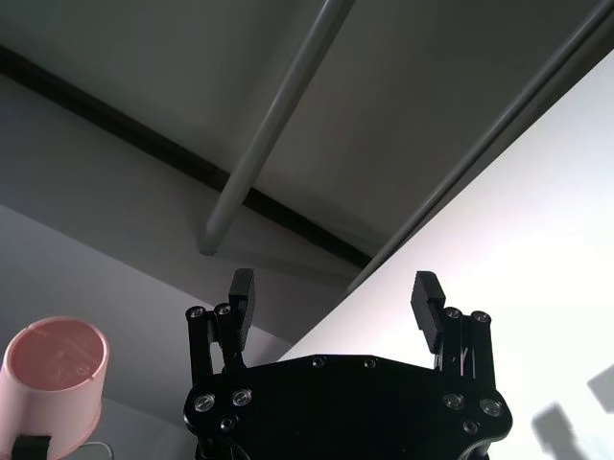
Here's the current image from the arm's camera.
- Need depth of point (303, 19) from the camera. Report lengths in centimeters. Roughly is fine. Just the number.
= 79
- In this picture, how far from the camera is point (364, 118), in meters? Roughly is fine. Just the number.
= 0.87
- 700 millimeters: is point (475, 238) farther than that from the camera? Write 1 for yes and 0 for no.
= 0
